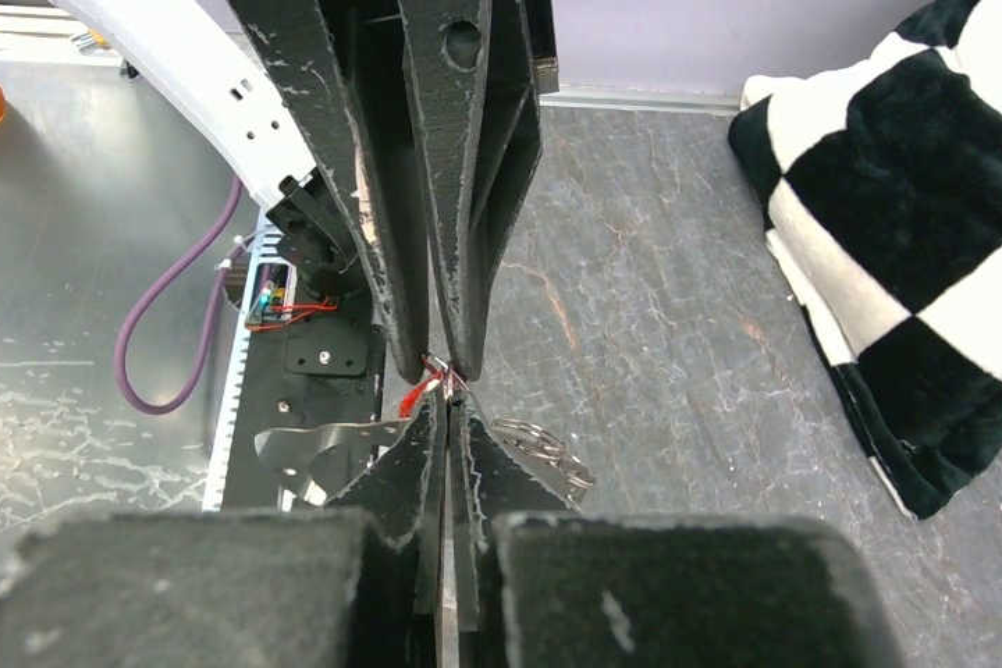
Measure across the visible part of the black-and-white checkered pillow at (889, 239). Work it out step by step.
True span ~ 36.8 cm
Opposite edges: (889, 36), (889, 484)
Apparent span = 484 - 36 = 448 px
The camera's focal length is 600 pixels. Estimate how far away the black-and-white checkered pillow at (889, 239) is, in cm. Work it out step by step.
Distance = focal length * true span / apparent span = 600 * 36.8 / 448 = 49.3 cm
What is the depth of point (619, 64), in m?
0.701
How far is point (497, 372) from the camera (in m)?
0.520
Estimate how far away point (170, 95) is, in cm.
38.9
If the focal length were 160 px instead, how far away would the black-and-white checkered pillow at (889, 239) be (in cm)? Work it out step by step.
Distance = focal length * true span / apparent span = 160 * 36.8 / 448 = 13.1 cm
